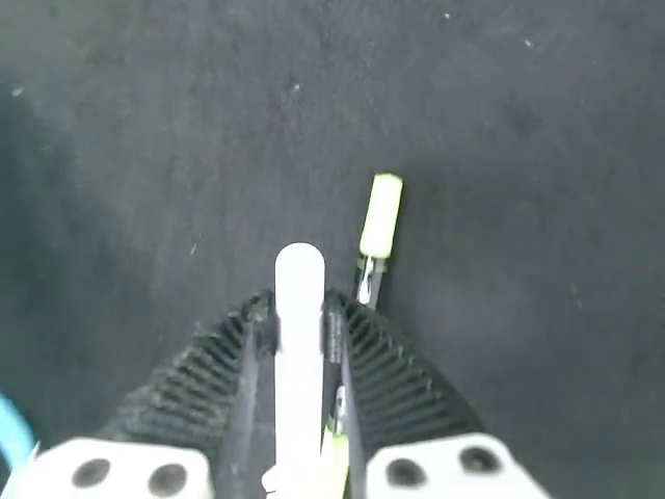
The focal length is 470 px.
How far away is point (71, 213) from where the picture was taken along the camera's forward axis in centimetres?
16.6

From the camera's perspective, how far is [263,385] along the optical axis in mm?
186

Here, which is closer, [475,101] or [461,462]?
[461,462]

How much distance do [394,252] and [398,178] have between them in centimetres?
2.7

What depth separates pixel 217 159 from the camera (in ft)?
0.522

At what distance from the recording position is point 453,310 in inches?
6.93

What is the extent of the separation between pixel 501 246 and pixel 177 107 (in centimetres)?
12.0

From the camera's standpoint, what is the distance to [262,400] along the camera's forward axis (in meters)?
0.189

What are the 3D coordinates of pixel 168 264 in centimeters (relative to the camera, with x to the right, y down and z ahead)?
(-5.7, 0.7, 17.1)

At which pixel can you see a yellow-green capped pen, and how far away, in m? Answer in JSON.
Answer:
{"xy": [379, 216], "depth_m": 0.160}

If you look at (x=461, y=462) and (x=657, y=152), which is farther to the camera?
(x=657, y=152)

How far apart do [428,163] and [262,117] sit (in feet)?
0.188

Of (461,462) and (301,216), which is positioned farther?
(301,216)

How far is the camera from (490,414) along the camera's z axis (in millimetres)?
189

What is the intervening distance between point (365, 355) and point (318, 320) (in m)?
0.022

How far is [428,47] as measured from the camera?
14.7 centimetres

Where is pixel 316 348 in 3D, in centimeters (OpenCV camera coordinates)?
(-0.3, 2.7, 12.5)

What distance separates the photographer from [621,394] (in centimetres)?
18.6

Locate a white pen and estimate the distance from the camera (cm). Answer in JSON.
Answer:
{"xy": [299, 343], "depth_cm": 12.3}
